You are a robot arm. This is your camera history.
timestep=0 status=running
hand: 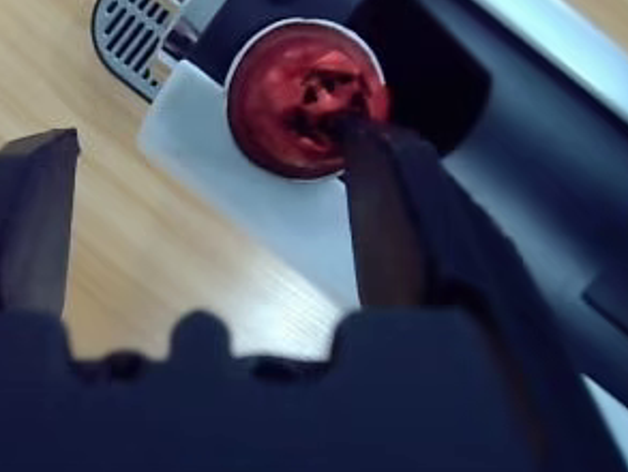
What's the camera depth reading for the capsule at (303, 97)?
The depth of the capsule at (303, 97) is 5.3 inches.

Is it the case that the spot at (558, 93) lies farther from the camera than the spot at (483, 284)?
Yes.

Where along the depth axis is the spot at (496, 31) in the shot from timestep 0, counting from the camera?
The image puts the spot at (496, 31) in the shot from timestep 0 at a depth of 5.8 inches.

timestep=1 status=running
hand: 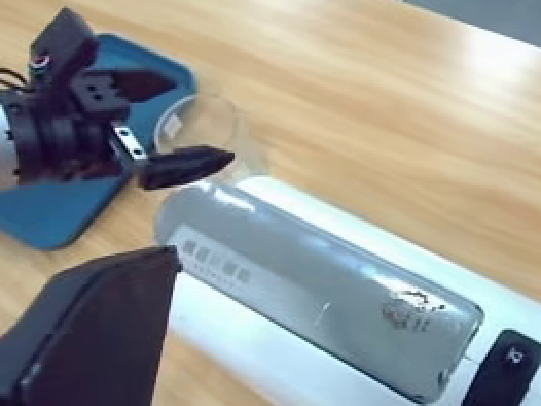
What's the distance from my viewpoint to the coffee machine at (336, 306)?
By my estimate, the coffee machine at (336, 306) is 10.5 inches from the camera.

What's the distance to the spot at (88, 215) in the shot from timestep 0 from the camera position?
The distance between the camera and the spot at (88, 215) in the shot from timestep 0 comes out to 13.7 inches.

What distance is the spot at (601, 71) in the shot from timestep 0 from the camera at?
The scene depth at the spot at (601, 71) in the shot from timestep 0 is 6.1 inches.

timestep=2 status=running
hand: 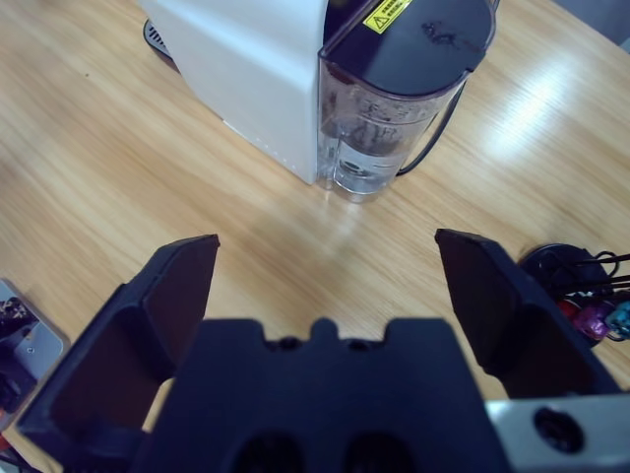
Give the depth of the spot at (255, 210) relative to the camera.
The camera sees the spot at (255, 210) at a depth of 12.3 inches.

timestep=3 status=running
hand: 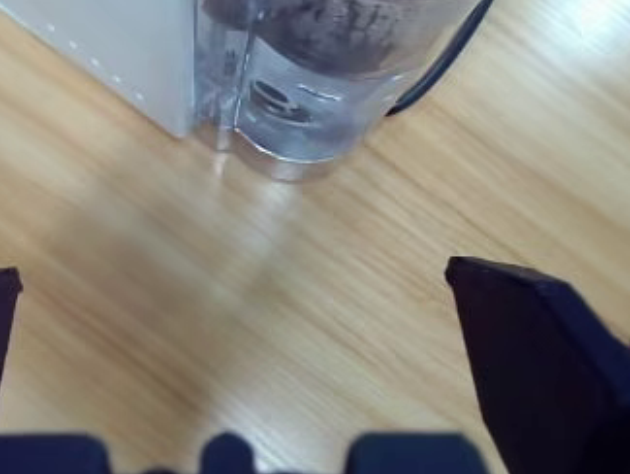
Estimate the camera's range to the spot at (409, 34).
The distance between the lens and the spot at (409, 34) is 6.2 inches.

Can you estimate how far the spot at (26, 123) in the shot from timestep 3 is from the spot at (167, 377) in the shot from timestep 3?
Measured point to point, the spot at (167, 377) in the shot from timestep 3 and the spot at (26, 123) in the shot from timestep 3 are 5.3 inches apart.

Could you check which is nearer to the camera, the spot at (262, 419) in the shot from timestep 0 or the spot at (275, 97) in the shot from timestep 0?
From the camera's viewpoint, the closer of the spot at (262, 419) in the shot from timestep 0 and the spot at (275, 97) in the shot from timestep 0 is the spot at (262, 419) in the shot from timestep 0.

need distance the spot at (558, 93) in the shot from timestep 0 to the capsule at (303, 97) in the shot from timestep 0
The straight-line distance between the spot at (558, 93) in the shot from timestep 0 and the capsule at (303, 97) in the shot from timestep 0 is 2.3 inches.

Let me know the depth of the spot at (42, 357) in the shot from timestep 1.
From where the picture was taken, the spot at (42, 357) in the shot from timestep 1 is about 3.2 inches away.

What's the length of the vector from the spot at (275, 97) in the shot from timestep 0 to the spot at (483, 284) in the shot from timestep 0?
Straight-line distance, the spot at (275, 97) in the shot from timestep 0 to the spot at (483, 284) in the shot from timestep 0: 2.8 inches.

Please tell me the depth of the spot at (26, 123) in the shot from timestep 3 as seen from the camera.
The spot at (26, 123) in the shot from timestep 3 appears at a camera distance of 10.1 inches.

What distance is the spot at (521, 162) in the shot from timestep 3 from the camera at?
Relative to the camera, the spot at (521, 162) in the shot from timestep 3 sits at a depth of 11.9 inches.

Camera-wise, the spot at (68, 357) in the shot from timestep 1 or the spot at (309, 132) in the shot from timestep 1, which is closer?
In the comparison between the spot at (68, 357) in the shot from timestep 1 and the spot at (309, 132) in the shot from timestep 1, the closer to the camera is the spot at (68, 357) in the shot from timestep 1.

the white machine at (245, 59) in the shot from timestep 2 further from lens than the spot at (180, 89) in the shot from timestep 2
No.

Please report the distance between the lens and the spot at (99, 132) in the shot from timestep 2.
The range from the camera to the spot at (99, 132) in the shot from timestep 2 is 12.7 inches.

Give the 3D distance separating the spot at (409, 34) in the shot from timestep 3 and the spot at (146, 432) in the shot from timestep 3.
The spot at (409, 34) in the shot from timestep 3 and the spot at (146, 432) in the shot from timestep 3 are 7.3 inches apart.

